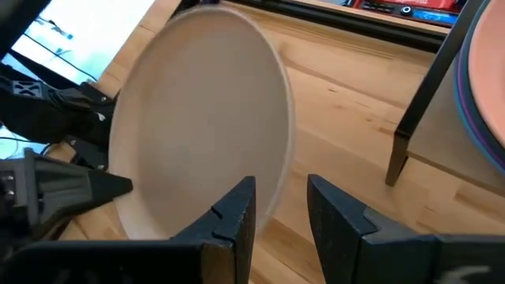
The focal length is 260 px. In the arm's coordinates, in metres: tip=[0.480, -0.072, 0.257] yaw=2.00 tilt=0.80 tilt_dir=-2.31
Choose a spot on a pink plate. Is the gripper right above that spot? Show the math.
Pink plate: pixel (486, 57)
Spot straight below the gripper: (339, 221)
Offset right in the picture ≈ 0.117 m
Offset up in the picture ≈ 0.087 m
Picture right, in the arm's axes = (cos(yaw), sin(yaw)) = (cos(2.00), sin(2.00)) = (-0.416, 0.909)
Picture up, in the arm's axes = (-sin(yaw), cos(yaw)) = (-0.909, -0.416)
Move = offset right * picture right + offset up * picture up = 0.117 * (-0.416, 0.909) + 0.087 * (-0.909, -0.416) = (-0.128, 0.070) m
New position = tip + move = (0.480, -0.072) + (-0.128, 0.070) = (0.352, -0.002) m
Length of the move = sqrt((-0.128)^2 + 0.070^2) = 0.146 m
Lined up (within 0.02 m)? 0.146 >= 0.02, so no
